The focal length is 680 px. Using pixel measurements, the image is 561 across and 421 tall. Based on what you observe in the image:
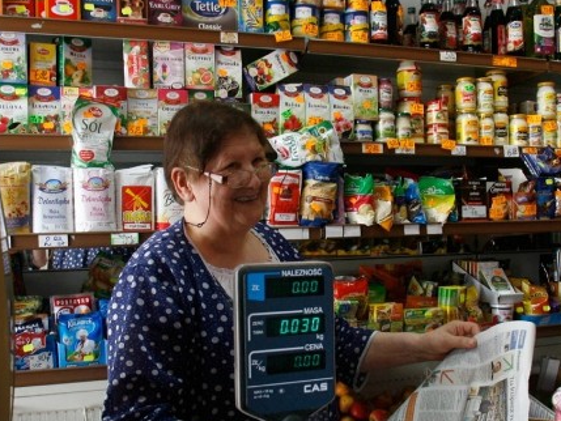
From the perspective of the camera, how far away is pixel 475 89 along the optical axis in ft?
10.7

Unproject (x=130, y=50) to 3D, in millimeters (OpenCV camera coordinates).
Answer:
(-587, -623, 2677)

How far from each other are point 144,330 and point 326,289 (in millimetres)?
688

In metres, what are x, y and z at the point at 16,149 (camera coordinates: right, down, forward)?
(-1.02, -0.23, 2.62)

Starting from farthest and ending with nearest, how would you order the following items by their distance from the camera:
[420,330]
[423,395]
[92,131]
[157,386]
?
[420,330], [92,131], [423,395], [157,386]

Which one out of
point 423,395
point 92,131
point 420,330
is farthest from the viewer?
point 420,330

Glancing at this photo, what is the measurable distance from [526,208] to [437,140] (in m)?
0.55

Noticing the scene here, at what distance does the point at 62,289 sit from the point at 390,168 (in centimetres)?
163

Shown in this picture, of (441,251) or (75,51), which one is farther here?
(441,251)

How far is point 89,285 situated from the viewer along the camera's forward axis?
2.79 m

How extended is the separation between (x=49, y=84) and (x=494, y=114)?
2.03m

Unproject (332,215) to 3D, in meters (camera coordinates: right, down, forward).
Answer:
(0.22, 0.02, 2.88)

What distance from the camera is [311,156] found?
110 inches

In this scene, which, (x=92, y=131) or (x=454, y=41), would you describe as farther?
(x=454, y=41)

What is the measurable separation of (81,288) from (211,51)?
3.78 ft

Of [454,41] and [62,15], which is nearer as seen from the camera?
[62,15]

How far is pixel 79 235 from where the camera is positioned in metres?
2.53

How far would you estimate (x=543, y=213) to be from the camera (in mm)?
3317

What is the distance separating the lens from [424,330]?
306cm

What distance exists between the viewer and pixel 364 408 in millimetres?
2736

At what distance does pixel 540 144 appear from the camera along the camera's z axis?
3350 mm

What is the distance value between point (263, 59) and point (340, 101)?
0.38 metres

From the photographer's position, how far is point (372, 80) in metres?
3.05
